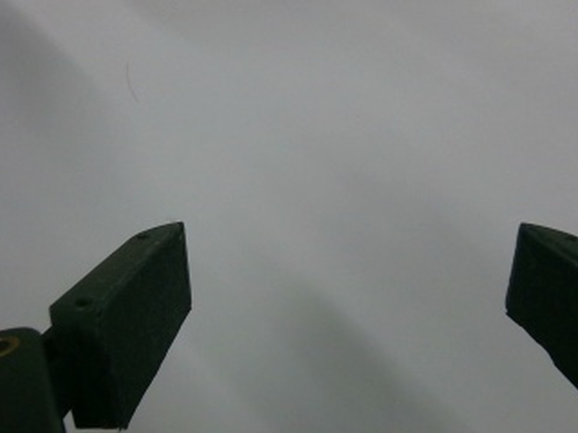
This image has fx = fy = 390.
Estimate the real-world distance between the point at (53, 206) and the point at (326, 266).
a) 11.0 centimetres b) 6.0 centimetres
a
Estimate the real-world distance between the point at (486, 401) and the point at (503, 143).
a) 13.7 centimetres b) 6.9 centimetres
a
Estimate the real-world distance between the point at (403, 147) and the point at (349, 242).
a) 6.6 centimetres b) 2.1 centimetres c) 11.7 centimetres d) 3.7 centimetres
a
closer to camera: the point at (486, 401) or the point at (403, 147)?
a) the point at (486, 401) b) the point at (403, 147)
a
How far does the camera sit from the point at (360, 192)?
a) 38.4 centimetres b) 17.9 centimetres
b
Going by depth from the camera, is the point at (503, 143) the nearer one relative to the point at (53, 206)?
a) Yes b) No
b
Is the point at (349, 242) out past 26 centimetres from the camera?
a) Yes b) No
b
What depth would a depth sensor at the camera report for the point at (326, 266)?
a) 7.2 centimetres b) 15.8 centimetres c) 34.5 centimetres d) 3.3 centimetres
b
